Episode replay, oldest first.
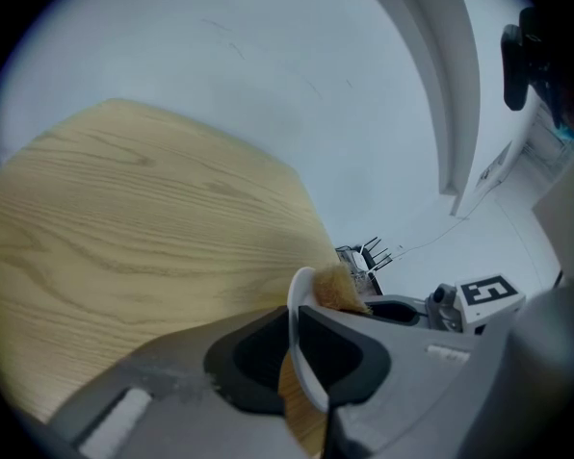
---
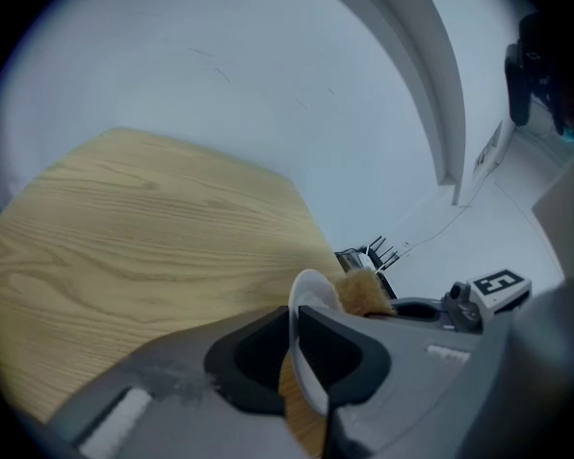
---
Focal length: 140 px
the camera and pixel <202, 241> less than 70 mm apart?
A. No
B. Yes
A. No

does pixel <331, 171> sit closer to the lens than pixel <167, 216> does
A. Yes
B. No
B. No

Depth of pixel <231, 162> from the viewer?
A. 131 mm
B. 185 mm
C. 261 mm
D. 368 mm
D. 368 mm

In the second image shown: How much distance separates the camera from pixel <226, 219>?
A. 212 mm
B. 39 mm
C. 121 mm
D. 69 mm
A. 212 mm

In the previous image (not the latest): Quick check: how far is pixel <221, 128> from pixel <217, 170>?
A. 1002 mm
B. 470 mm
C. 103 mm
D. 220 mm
D. 220 mm

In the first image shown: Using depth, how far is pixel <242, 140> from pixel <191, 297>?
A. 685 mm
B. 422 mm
B. 422 mm

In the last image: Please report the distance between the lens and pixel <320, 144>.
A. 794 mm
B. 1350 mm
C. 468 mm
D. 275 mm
C. 468 mm

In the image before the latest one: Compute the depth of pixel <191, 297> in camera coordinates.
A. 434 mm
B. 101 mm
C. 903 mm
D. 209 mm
B. 101 mm

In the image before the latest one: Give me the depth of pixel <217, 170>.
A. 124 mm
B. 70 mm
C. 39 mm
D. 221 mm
D. 221 mm

